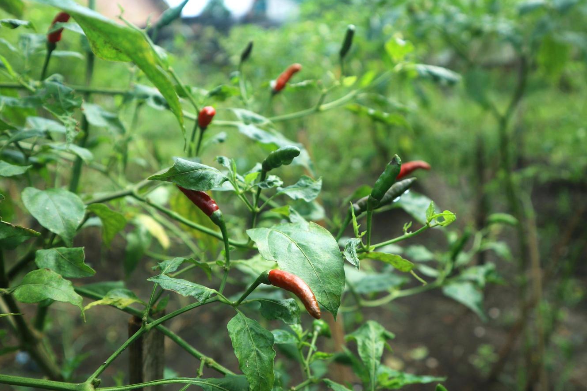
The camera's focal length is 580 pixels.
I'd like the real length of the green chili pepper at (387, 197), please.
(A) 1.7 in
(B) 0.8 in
(A)
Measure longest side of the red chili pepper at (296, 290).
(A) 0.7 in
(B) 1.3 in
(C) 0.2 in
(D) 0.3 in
(B)
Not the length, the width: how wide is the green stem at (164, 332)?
0.2 in
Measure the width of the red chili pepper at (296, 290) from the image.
0.3 in
